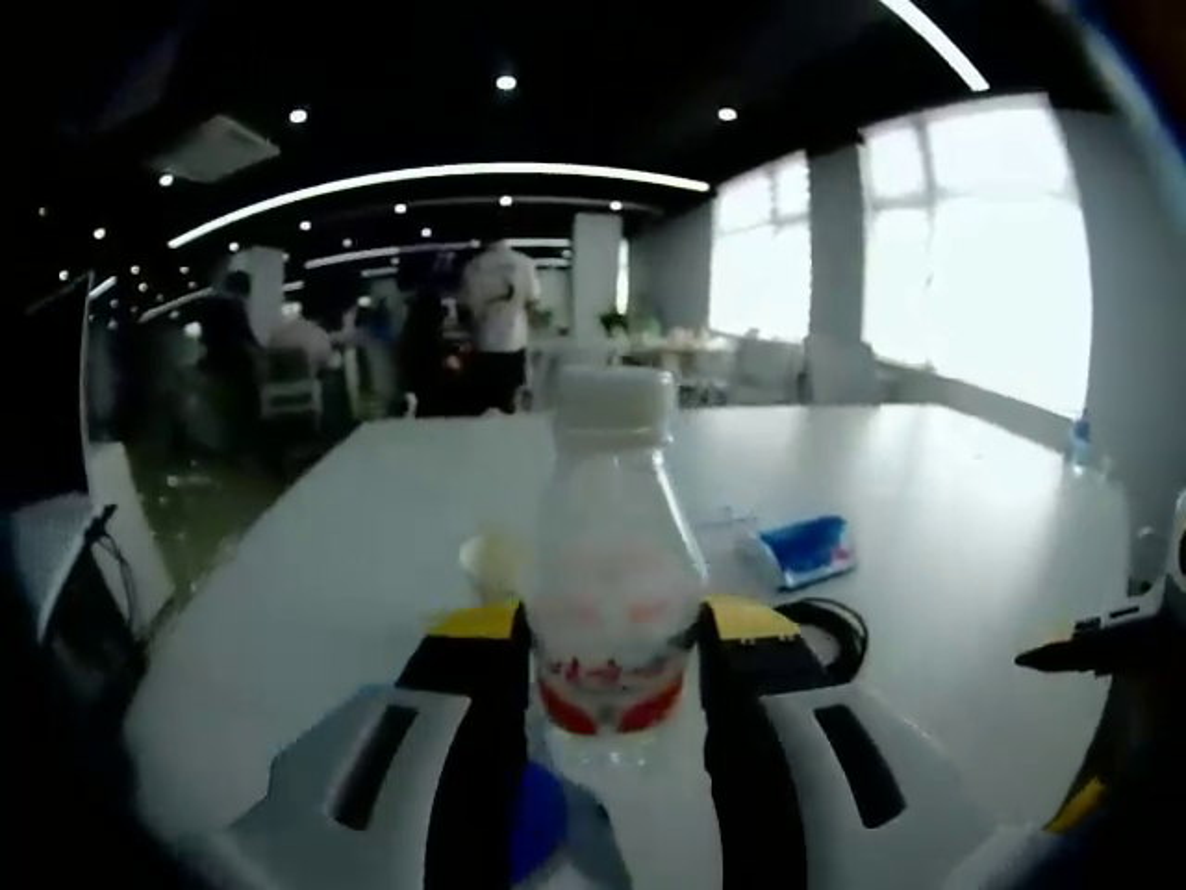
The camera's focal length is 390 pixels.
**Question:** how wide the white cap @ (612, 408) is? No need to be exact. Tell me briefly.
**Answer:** 2 cm wide.

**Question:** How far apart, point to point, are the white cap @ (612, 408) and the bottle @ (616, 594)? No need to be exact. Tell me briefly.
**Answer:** ~4 cm

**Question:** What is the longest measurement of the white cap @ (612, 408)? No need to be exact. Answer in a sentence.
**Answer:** I'd put the white cap @ (612, 408) at 3 cm.

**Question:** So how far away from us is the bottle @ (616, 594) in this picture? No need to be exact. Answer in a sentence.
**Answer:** I'd estimate 9 cm.

